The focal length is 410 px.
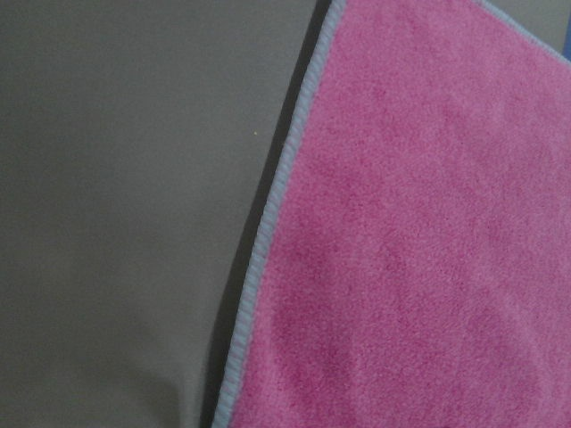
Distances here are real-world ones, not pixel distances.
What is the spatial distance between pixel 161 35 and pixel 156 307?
10.3 cm

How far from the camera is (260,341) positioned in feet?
0.53

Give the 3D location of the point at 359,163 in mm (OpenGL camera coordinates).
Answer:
(34, 24, -187)

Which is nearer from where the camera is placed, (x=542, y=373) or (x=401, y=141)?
(x=401, y=141)

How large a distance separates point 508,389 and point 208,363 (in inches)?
6.21

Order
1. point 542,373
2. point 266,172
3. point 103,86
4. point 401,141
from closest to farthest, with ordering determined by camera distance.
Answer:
1. point 103,86
2. point 266,172
3. point 401,141
4. point 542,373

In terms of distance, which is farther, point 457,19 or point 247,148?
point 457,19

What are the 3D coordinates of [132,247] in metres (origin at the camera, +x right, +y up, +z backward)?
(-0.056, -0.011, -0.150)

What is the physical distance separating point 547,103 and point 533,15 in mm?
51

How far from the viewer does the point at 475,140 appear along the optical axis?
0.699 feet

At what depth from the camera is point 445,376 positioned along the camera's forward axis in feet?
0.65

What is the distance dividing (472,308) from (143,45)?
0.19 m

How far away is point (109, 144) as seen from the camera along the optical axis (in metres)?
0.15

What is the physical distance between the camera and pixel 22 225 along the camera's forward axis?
138mm

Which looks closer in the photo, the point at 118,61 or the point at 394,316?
the point at 118,61

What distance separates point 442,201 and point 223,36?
126mm

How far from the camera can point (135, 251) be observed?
151 millimetres

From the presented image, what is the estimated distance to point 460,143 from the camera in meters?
0.21

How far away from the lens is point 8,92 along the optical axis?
138mm

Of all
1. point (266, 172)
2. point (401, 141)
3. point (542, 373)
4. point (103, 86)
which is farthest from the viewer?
point (542, 373)

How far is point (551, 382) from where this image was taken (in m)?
0.23

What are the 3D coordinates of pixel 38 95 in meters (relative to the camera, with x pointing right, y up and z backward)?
(-0.084, 0.041, -0.141)

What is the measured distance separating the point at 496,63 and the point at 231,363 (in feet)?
0.66
